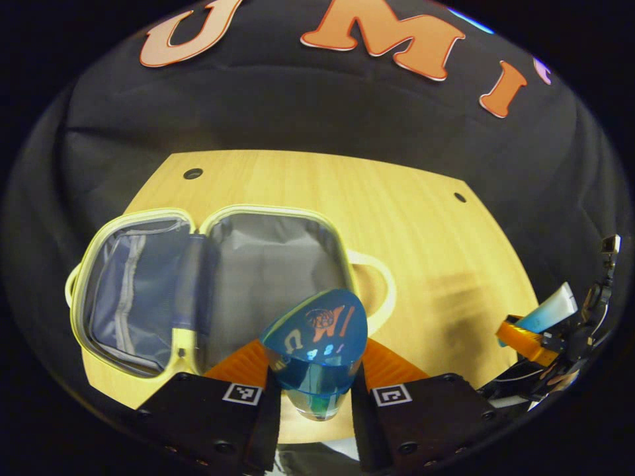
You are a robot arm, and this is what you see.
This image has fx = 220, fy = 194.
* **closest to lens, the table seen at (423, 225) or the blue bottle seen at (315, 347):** the blue bottle
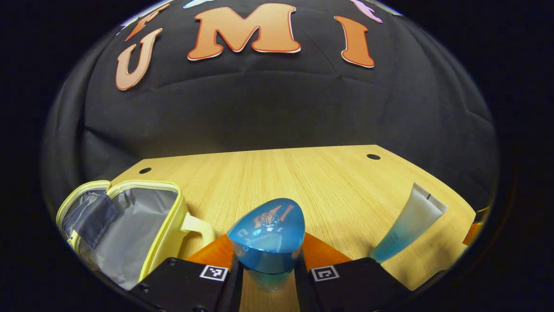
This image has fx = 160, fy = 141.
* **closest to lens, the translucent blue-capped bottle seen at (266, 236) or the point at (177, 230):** the translucent blue-capped bottle seen at (266, 236)
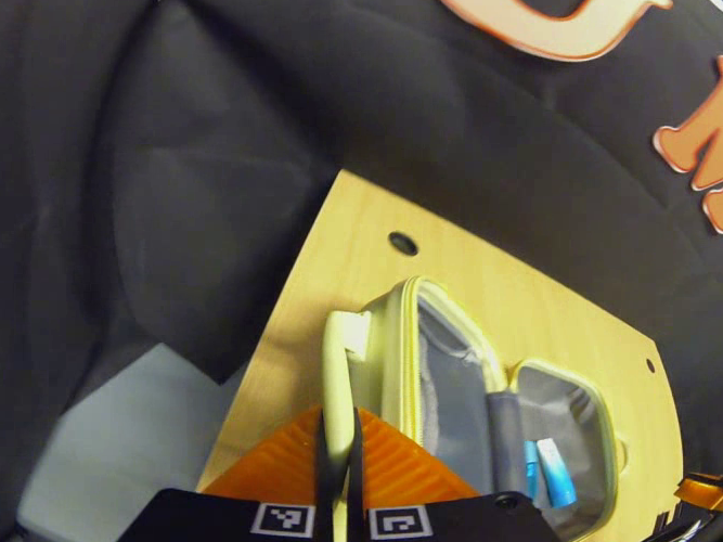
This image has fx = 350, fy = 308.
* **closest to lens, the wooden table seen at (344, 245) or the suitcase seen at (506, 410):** the suitcase
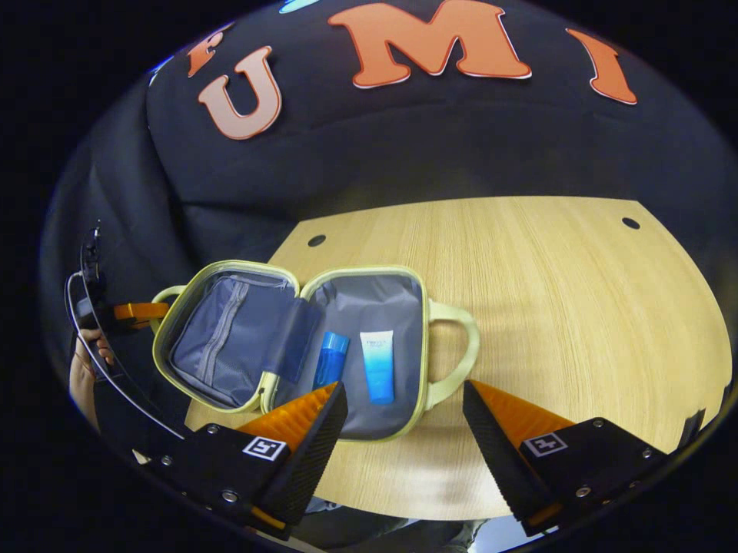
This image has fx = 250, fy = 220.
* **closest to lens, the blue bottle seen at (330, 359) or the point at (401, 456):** the point at (401, 456)
